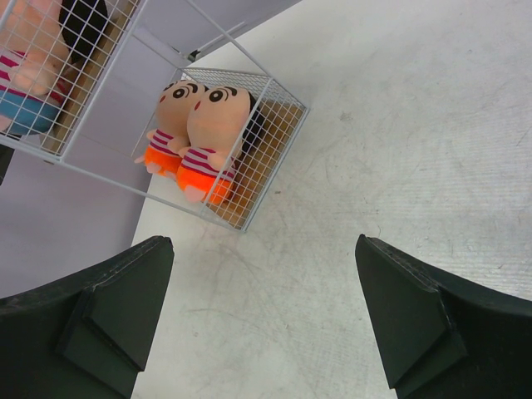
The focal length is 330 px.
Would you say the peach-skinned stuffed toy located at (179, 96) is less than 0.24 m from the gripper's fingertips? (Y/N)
N.

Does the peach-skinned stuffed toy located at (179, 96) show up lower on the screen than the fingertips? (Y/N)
N.

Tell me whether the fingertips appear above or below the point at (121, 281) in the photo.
Above.

